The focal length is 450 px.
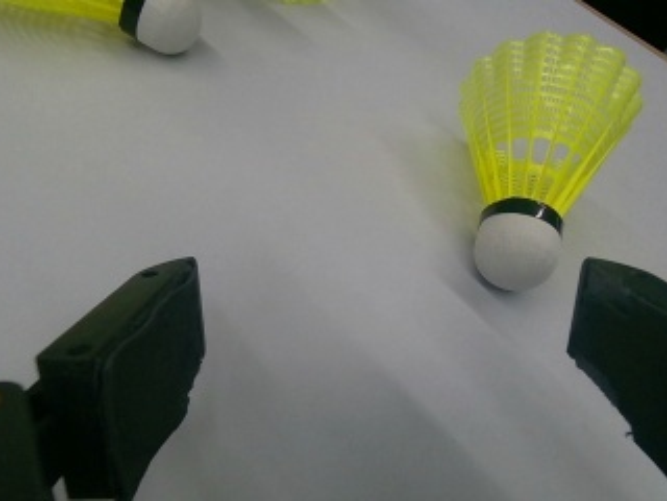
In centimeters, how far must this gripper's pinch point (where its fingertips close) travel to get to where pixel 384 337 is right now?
2.4

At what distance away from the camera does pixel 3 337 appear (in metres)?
0.104

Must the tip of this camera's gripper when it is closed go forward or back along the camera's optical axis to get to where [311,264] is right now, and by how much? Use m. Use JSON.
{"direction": "forward", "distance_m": 0.025}

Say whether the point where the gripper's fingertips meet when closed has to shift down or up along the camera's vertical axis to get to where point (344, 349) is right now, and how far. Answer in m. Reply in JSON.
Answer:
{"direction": "down", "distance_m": 0.020}

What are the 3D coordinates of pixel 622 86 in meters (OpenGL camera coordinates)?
(0.095, 0.054, -0.144)

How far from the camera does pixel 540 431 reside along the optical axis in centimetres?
12.2

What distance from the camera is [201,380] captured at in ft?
0.353

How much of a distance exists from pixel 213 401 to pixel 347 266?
55 mm

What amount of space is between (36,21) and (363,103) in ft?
0.420

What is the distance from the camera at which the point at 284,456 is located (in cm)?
10.2

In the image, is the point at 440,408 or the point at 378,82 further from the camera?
the point at 378,82

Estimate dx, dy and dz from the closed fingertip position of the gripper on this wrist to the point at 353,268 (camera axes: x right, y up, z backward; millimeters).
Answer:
(-7, 1, -28)

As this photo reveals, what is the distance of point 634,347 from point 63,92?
0.578 feet

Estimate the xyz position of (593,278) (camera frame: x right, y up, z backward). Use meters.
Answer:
(0.050, -0.005, -0.085)

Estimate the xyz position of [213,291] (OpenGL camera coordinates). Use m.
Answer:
(-0.032, -0.011, -0.124)

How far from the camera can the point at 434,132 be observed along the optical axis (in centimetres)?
19.8

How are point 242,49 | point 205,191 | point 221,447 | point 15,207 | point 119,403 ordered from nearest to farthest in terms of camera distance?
1. point 119,403
2. point 221,447
3. point 15,207
4. point 205,191
5. point 242,49

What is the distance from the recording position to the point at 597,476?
118mm

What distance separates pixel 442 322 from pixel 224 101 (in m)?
0.115

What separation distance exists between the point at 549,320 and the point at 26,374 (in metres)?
0.146

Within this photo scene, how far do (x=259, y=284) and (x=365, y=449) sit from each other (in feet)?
0.170

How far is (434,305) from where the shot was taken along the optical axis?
13.9 cm

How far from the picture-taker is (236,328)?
0.119m

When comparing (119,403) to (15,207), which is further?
(15,207)

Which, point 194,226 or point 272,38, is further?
point 272,38

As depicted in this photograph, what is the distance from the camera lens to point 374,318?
0.429ft

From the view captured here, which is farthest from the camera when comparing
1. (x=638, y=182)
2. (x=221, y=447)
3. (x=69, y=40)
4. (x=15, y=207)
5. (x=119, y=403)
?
(x=638, y=182)
